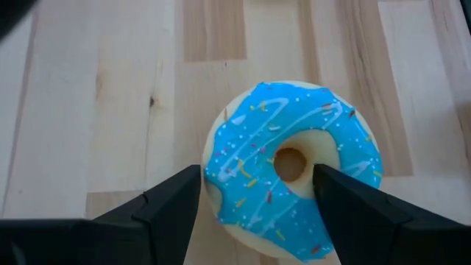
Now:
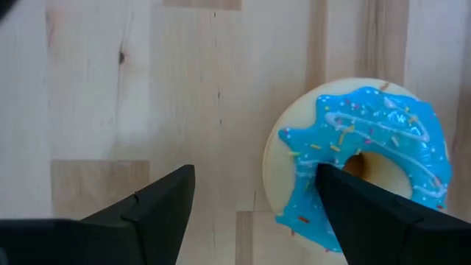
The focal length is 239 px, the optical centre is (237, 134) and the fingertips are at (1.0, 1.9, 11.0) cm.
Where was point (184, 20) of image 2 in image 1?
[201, 71]
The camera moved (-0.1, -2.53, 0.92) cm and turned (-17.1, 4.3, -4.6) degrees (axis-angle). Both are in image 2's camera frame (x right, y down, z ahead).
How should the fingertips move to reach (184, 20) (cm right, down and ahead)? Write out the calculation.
In image 1: (201, 71)
Lens distortion: small
Corrected for the turn = (201, 71) rotated by (17.1, -4.3, 4.6) degrees = (185, -20)
Shift in y = -20 − 20 = -40 px
Pixels from centre = -20 − 134 = -154 px
Depth = (focal length × move down − pixels from centre × move ahead) / shift = (239 × (-2.53) − (-154) × 0.92) / (-40) = (-604.67 − (-141.68)) / (-40) = -462.99 / (-40) = 11.6 cm
Right of the camera = (x − centre x) × depth / focal length = (184 − 237) × 11.6 / 239 = -2.6 cm
Down from the camera = (y − centre y) × depth / focal length = (20 − 134) × 11.6 / 239 = -5.5 cm
From the fingertips = (right, down, depth) − fingertips = (-2.6, -5.5, 11.6) − (1.0, 1.9, 11.0) = (-3.6, -7.4, 0.6) cm
Is that point where the fingertips would close? no
